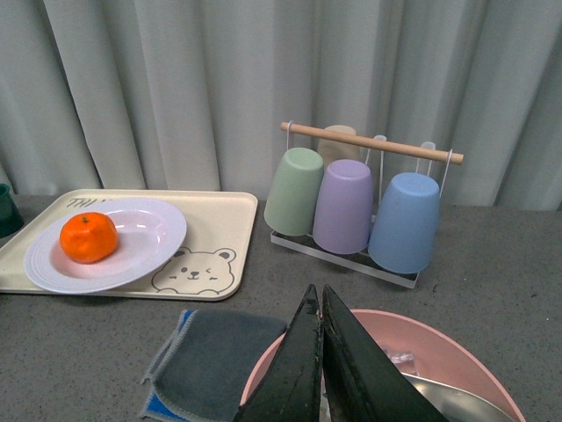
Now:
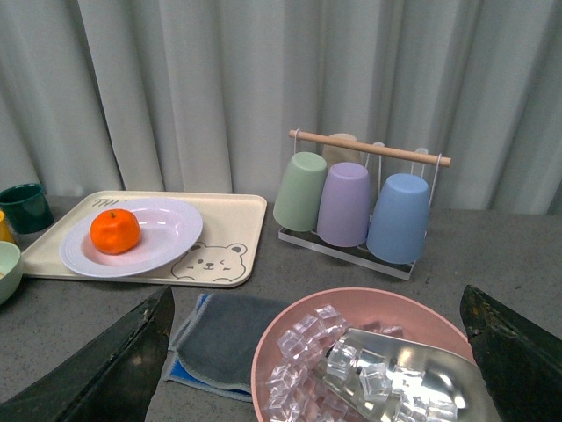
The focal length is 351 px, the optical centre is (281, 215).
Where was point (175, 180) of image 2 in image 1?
[157, 177]
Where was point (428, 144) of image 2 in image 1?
[433, 137]
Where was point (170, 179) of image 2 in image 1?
[152, 176]
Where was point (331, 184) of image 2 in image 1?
[328, 185]
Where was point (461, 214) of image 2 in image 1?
[467, 212]
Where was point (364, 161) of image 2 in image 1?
[364, 156]
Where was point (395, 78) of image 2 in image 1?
[397, 64]
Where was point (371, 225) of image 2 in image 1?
[373, 230]
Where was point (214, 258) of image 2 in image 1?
[200, 265]
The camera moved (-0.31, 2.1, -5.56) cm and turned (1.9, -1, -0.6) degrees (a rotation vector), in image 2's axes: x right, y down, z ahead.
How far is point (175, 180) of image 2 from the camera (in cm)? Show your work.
Same point in image 1: (157, 177)
Lens distortion: small
Corrected for the turn = (157, 177) rotated by (-1.9, 1, 0.6) degrees = (165, 188)
Shift in x = 165 - 175 = -10 px
Pixels from centre = 165 - 281 = -116 px
Depth = (focal length * move right - pixels from centre * move ahead) / shift = (351 * (-0.31) - (-116) * (-5.56)) / (-10) = (-108.81 - 644.96) / (-10) = -753.77 / (-10) = 75.4 cm
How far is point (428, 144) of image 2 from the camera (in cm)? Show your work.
Same point in image 1: (433, 137)
Lens distortion: small
Corrected for the turn = (433, 137) rotated by (-1.9, 1, 0.6) degrees = (440, 150)
Shift in x = 440 - 428 = 12 px
Pixels from centre = 440 - 281 = 159 px
Depth = (focal length * move right - pixels from centre * move ahead) / shift = (351 * (-0.31) - 159 * (-5.56)) / 12 = (-108.81 - (-884.04)) / 12 = 775.23 / 12 = 64.6 cm
